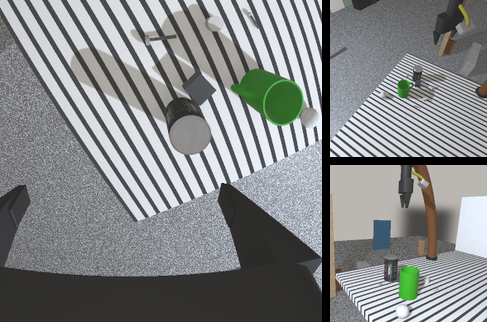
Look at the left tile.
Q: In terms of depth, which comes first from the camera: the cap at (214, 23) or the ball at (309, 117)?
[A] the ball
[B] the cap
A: [B]
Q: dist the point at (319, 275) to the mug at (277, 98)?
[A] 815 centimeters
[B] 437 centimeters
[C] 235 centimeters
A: [C]
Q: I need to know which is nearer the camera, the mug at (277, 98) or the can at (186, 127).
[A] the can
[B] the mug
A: [A]
